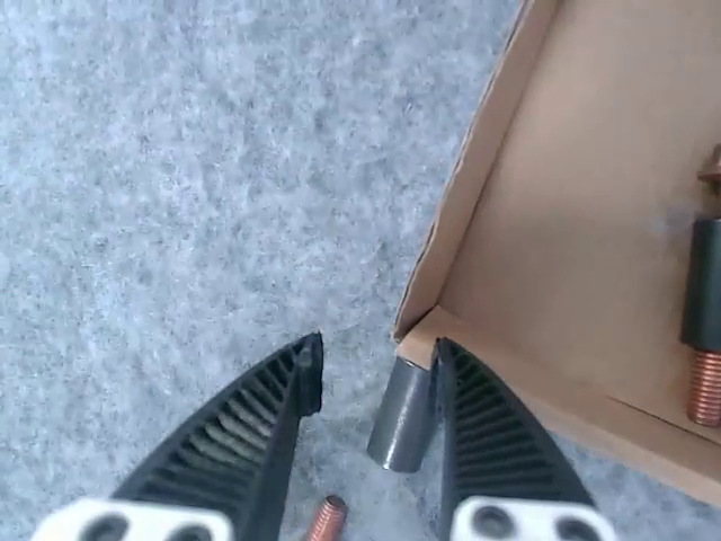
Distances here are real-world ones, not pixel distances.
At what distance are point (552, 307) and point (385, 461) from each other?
7.0cm

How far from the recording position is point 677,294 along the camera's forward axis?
0.143m

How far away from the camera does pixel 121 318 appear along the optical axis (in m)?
0.196

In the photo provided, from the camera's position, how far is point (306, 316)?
0.175 meters

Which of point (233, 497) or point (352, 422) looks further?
point (352, 422)

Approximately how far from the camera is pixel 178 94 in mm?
186

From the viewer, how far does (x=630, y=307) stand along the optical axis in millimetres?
147

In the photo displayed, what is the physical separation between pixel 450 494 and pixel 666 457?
0.063m

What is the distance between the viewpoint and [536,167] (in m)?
0.153

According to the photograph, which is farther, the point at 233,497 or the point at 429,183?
the point at 429,183

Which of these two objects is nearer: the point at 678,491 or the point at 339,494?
the point at 678,491

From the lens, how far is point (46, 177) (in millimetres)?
204

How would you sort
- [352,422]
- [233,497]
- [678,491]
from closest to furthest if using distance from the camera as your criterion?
[233,497] < [678,491] < [352,422]

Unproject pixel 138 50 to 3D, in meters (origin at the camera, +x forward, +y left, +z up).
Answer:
(0.191, 0.087, 0.083)

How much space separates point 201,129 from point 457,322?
114mm

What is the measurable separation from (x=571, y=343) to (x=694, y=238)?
43 millimetres

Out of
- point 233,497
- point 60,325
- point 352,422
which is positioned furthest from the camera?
point 60,325

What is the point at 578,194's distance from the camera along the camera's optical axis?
5.91 inches

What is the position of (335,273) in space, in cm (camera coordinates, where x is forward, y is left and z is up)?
(17.1, 1.2, -0.1)

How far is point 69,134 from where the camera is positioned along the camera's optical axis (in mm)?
200

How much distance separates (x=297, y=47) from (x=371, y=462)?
0.143 meters

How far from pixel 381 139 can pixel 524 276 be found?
0.063 metres

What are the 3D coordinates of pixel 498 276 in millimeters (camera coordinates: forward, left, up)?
(157, -39, -2)
